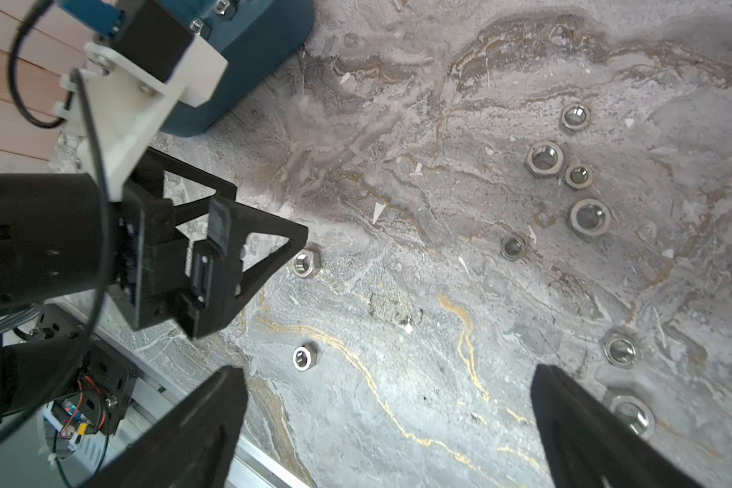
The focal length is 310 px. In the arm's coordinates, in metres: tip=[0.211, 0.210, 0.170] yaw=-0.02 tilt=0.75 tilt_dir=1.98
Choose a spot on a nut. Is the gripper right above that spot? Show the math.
Nut: at (545, 154)
Spot straight below the gripper: (467, 316)
Error right in the image ≈ 0.064 m
Error up in the image ≈ 0.114 m
Image right, in the arm's axes = (cos(yaw), sin(yaw)) = (cos(-0.02), sin(-0.02)) = (1.000, -0.020)
Image up, in the arm's axes = (-sin(yaw), cos(yaw)) = (0.020, 1.000)
Move = error right * image right + error up * image up = 0.064 * (1.000, -0.020) + 0.114 * (0.020, 1.000) = (0.066, 0.113) m
New position = tip + move = (0.211, 0.210) + (0.066, 0.113) = (0.277, 0.323) m
Length of the move = sqrt(0.066^2 + 0.113^2) = 0.131 m
Lined up (within 0.02 m)? 0.131 >= 0.02, so no
